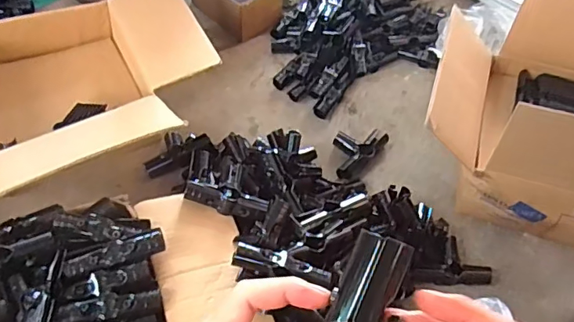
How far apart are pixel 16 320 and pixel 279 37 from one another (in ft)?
2.719

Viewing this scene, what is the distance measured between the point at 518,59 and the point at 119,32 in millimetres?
806

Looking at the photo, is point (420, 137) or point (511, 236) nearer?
point (511, 236)

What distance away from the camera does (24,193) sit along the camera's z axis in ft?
2.969

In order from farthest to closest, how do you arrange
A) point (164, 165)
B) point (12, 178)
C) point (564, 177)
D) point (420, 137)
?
1. point (420, 137)
2. point (164, 165)
3. point (564, 177)
4. point (12, 178)

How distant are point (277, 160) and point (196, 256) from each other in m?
0.233

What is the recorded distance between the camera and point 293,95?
3.602 feet

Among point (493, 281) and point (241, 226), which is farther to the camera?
point (493, 281)

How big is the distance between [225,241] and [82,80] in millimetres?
519

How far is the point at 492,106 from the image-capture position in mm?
1018

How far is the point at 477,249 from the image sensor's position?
0.921m

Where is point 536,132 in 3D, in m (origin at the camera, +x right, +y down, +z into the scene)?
(0.393, -0.044, 0.818)

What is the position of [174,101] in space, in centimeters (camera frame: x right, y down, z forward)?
(-23.6, -12.3, 106.3)

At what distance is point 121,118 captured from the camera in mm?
831

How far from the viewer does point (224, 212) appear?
0.772 m

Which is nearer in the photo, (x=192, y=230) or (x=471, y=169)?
(x=192, y=230)

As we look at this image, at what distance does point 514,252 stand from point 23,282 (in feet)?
2.644

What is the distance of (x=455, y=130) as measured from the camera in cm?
86.3

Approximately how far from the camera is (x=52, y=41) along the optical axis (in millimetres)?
1028

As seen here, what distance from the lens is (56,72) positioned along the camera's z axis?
1.016 meters

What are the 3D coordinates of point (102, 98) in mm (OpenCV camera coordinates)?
(-379, -125, 1041)

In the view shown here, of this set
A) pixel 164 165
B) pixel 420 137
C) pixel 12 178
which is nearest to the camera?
pixel 12 178

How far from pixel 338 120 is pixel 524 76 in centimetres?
38.8
